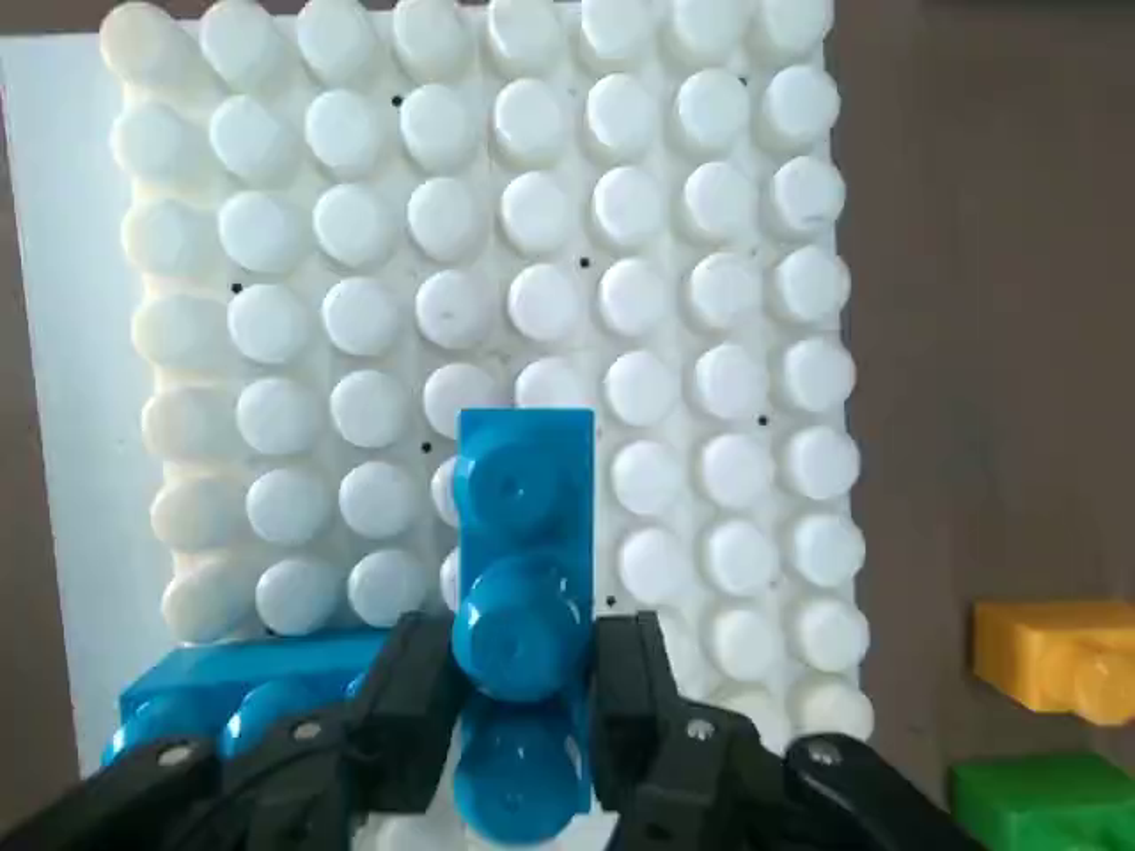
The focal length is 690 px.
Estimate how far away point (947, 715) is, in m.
0.29
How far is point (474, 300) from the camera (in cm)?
23.5
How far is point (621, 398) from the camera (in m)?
0.24
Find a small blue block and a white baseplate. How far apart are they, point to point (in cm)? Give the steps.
Small blue block: pixel (522, 601), depth ≈ 12.0 cm
White baseplate: pixel (534, 229), depth ≈ 23.5 cm
Difference across the image ≈ 10.0 cm
Depth difference = 23.5 - 12.0 = 11.5 cm
Straight-line distance = √(difference across the image² + depth difference²) = √(10.0² + 11.5²) = 15.2 cm
